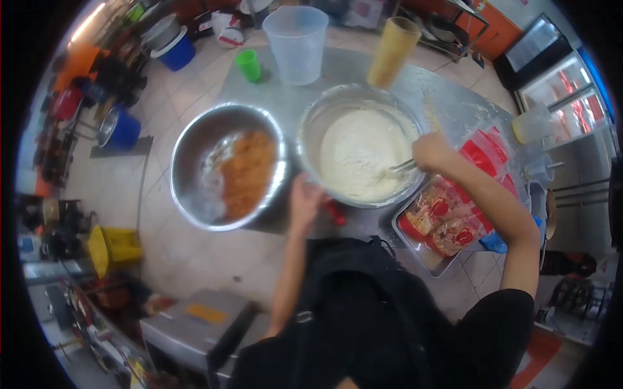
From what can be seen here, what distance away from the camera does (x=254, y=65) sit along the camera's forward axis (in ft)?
1.829

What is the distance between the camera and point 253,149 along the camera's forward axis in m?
0.596

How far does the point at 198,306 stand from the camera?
34.47 inches

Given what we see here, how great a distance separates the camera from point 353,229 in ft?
2.087

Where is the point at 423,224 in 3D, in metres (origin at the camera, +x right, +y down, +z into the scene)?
(0.313, 0.069, 0.558)

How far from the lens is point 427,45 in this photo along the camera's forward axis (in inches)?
59.28

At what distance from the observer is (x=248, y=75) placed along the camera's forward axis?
1.957 ft

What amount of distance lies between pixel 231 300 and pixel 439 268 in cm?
116.7

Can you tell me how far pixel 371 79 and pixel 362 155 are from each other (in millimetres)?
306

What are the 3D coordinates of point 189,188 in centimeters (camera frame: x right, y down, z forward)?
(-40.9, -4.3, 52.1)

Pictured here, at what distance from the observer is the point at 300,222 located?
1.489 feet

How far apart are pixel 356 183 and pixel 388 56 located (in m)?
0.433

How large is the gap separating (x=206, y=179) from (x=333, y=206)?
1.419 feet

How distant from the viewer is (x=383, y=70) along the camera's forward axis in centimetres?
55.4

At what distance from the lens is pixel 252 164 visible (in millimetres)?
596

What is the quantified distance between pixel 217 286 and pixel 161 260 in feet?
2.734

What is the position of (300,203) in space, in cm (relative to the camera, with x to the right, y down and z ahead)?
(-5.0, 0.2, 47.0)
